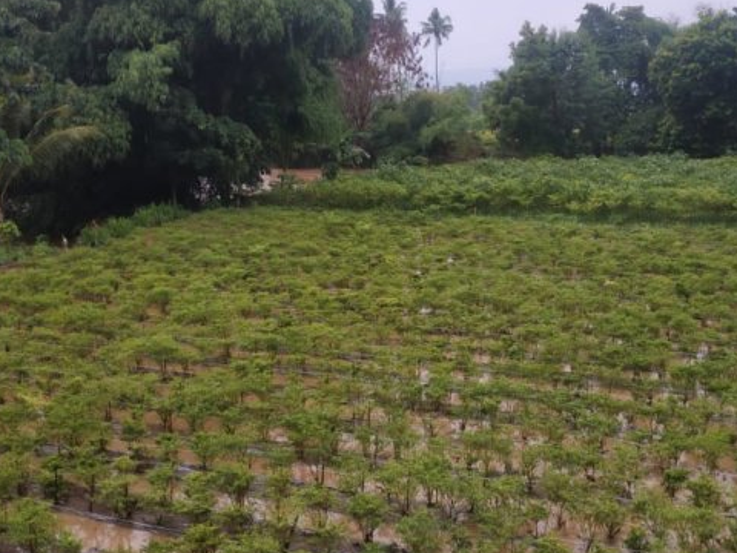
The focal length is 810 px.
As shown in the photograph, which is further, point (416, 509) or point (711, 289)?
point (711, 289)

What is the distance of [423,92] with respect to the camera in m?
26.9

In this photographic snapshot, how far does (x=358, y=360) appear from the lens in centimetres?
768

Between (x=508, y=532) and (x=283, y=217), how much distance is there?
11.1 metres

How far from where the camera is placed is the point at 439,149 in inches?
1044

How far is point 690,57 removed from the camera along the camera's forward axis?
75.1ft

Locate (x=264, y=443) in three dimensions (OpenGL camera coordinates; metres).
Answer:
(-0.74, -1.20, -5.90)

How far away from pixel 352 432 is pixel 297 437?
17.6 inches

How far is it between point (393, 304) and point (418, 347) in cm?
140

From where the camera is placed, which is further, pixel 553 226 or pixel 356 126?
pixel 356 126

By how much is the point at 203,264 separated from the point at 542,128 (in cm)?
1648

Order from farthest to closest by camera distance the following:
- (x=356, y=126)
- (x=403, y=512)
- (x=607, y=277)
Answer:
(x=356, y=126), (x=607, y=277), (x=403, y=512)

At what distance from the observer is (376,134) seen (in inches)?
1076

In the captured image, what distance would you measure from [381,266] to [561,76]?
15801mm

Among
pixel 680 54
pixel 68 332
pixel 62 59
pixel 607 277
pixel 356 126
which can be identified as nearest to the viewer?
pixel 68 332

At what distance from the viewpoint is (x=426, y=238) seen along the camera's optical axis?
43.7ft

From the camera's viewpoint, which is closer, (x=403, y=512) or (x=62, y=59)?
(x=403, y=512)

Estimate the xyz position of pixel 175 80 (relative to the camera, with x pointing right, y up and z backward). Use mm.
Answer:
(-3696, 3784, -15895)

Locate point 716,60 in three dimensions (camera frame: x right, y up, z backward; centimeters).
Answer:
(1000, 621, -2234)

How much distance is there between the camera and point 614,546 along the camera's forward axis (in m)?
4.64

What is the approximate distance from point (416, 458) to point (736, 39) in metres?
21.6

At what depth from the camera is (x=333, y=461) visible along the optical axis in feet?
18.1

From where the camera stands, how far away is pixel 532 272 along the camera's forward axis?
10778 mm
